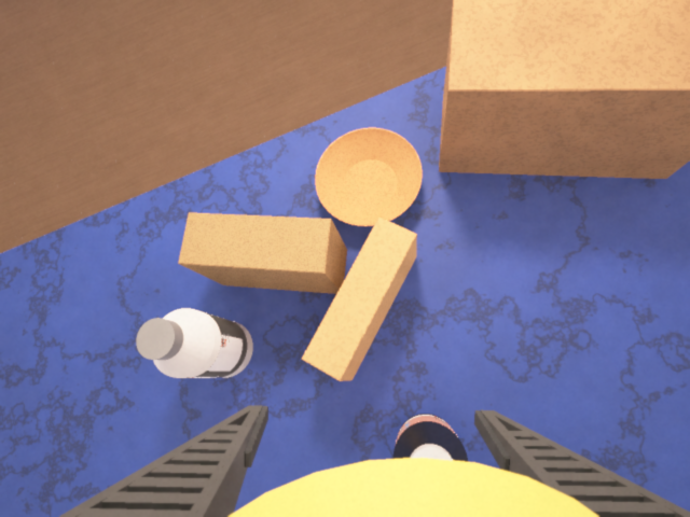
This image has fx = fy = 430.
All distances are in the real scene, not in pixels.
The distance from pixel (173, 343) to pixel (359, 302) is 0.143 m.
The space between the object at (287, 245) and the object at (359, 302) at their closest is 0.012 m.
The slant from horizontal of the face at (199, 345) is 59°.
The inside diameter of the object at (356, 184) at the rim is 0.104 m.
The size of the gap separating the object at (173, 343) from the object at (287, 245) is 0.036 m.
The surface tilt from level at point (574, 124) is 90°.
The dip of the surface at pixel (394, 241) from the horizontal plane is 0°.
